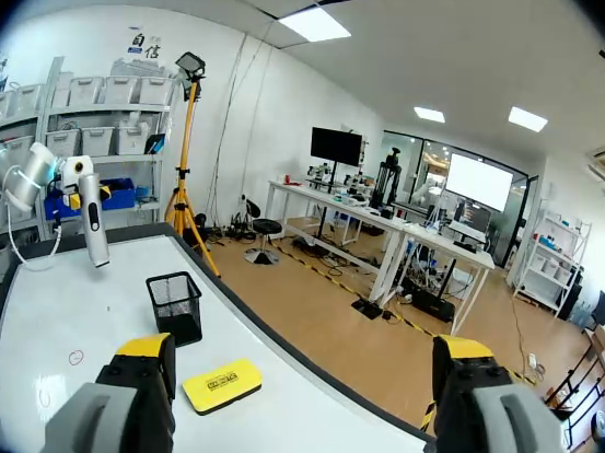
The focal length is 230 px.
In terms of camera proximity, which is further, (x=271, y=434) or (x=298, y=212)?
(x=298, y=212)

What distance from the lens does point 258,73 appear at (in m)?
2.480

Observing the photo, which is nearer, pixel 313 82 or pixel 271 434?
pixel 271 434

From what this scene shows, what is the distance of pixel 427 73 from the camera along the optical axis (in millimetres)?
2252

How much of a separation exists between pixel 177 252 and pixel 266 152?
2.662 meters

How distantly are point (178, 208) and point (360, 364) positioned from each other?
5.782 feet

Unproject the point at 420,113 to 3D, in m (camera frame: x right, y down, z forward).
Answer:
(2.356, -2.315, 3.798)

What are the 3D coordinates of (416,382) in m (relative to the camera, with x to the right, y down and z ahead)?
(0.715, 0.963, 1.065)

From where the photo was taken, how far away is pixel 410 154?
5152 mm

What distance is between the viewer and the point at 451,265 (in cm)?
188.2

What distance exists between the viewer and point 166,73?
157.2 cm

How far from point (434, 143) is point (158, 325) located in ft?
19.923

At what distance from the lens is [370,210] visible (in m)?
1.981

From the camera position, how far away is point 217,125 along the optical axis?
235.5cm

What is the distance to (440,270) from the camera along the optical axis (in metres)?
2.644

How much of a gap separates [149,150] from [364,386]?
91.11 inches

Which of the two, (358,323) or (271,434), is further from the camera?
(358,323)

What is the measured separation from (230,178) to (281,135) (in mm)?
1018

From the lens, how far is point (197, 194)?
2460mm

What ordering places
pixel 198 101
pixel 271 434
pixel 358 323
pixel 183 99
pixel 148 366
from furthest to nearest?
pixel 198 101 > pixel 183 99 > pixel 358 323 > pixel 271 434 > pixel 148 366

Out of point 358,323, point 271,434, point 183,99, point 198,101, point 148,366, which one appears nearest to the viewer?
point 148,366

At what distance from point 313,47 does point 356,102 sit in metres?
2.026

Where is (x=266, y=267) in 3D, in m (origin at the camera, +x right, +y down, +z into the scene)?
(-0.354, 0.400, 2.214)
